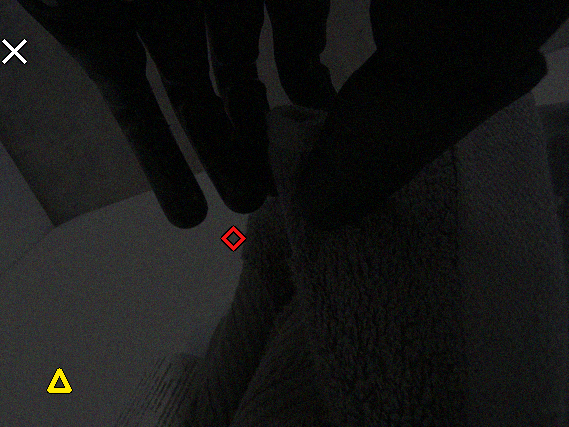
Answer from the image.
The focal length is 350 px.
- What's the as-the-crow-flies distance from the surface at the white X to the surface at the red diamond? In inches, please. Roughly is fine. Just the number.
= 20
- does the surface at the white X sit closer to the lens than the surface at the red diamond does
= No.
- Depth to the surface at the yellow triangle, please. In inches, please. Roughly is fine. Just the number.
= 10
